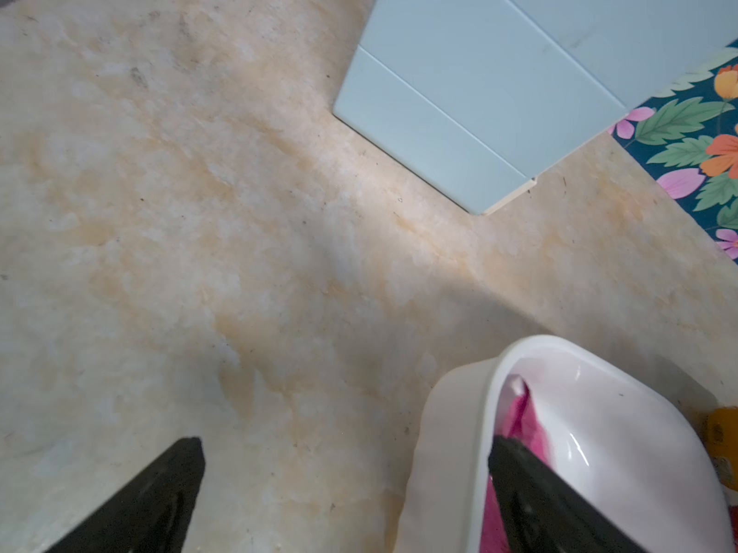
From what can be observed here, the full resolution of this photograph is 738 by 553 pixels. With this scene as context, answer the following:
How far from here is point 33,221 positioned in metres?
0.134

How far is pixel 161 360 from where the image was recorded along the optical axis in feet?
0.453

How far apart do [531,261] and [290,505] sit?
0.781 feet

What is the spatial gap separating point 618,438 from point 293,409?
0.190 metres

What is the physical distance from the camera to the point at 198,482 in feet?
0.292

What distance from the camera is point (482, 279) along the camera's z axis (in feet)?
0.767

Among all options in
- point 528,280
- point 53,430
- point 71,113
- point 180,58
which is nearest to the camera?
point 53,430

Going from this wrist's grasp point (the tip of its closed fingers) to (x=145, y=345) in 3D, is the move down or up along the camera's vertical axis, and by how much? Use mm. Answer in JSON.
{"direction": "up", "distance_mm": 21}

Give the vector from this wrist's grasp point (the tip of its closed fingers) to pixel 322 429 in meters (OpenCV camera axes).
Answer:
(-0.020, 0.023, 0.062)

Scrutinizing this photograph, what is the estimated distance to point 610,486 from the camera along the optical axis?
0.193 meters

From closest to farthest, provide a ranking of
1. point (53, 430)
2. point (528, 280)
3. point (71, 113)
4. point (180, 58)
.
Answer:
point (53, 430) < point (71, 113) < point (180, 58) < point (528, 280)

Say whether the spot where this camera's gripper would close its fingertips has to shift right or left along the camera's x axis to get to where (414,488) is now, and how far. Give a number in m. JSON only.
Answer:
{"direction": "right", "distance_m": 0.026}

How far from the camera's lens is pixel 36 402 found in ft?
0.383

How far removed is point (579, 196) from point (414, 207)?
210 millimetres

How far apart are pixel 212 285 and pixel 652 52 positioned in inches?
8.62

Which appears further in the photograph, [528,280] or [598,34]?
[528,280]

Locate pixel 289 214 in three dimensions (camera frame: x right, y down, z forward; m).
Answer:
(-0.048, -0.035, 0.185)

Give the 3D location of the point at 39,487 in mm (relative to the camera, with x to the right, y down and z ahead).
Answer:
(-124, 75, 110)

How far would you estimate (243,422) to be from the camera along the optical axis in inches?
5.67

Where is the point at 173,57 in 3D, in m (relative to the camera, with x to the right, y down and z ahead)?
(-0.120, -0.127, 0.185)

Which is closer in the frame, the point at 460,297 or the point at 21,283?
the point at 21,283

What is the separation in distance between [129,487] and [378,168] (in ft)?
0.671

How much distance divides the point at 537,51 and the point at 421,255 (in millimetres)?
117

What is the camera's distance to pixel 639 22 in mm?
127

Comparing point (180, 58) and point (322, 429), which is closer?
point (322, 429)

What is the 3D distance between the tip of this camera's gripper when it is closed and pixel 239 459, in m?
0.076

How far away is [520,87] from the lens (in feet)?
0.523
